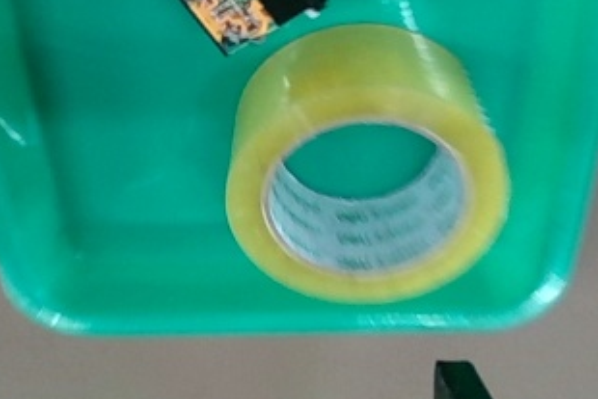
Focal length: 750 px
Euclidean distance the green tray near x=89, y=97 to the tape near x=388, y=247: 15 cm
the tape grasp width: 10 cm
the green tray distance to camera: 33 cm
